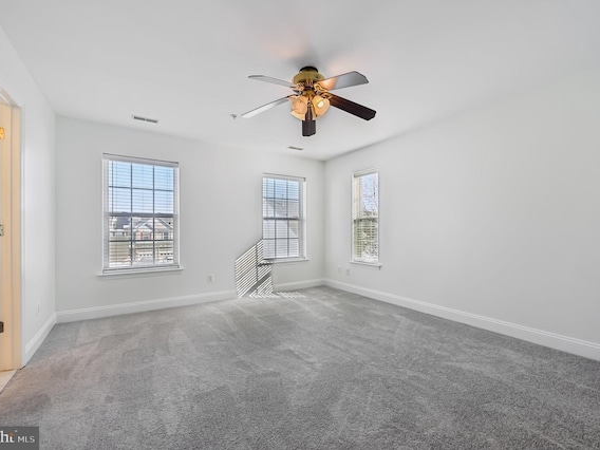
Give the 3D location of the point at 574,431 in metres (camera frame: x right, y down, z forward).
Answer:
(1.57, 1.19, 1.66)

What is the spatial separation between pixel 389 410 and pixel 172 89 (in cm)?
333

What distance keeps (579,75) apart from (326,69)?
2318 millimetres

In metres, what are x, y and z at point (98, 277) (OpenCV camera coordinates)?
(-2.64, 0.69, 3.89)

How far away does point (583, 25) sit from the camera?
203 cm

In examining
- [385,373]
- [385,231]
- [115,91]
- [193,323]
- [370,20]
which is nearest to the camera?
[370,20]

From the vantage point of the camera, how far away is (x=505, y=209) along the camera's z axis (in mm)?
3179

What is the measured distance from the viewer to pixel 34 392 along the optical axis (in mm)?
2130

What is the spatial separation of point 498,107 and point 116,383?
449 centimetres

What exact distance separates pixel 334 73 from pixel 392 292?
3246 mm

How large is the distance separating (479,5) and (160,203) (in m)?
4.23

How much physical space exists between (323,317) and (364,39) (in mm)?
3085

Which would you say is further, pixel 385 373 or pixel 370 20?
pixel 385 373

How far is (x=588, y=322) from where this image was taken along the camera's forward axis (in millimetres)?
2592

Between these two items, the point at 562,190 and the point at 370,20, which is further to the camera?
the point at 562,190

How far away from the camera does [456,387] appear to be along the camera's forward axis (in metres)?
2.13

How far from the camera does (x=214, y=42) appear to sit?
224 cm

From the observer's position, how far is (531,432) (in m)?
1.66

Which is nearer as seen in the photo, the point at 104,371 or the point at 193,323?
the point at 104,371

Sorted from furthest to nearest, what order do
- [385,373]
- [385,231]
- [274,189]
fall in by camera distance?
[274,189] > [385,231] > [385,373]

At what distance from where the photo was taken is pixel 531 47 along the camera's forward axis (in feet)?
7.38

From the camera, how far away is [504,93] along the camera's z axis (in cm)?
303

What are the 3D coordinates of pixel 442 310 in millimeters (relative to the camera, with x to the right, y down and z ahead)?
(1852, 1108, 3796)
